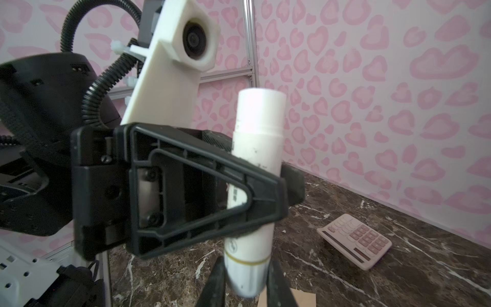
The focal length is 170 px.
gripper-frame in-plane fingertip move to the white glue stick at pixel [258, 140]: right: 0.3 in, up: 2.3 in
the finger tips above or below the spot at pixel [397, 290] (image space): above
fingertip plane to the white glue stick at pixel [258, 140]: 0.3 in
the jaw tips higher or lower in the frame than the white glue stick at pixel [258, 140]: lower
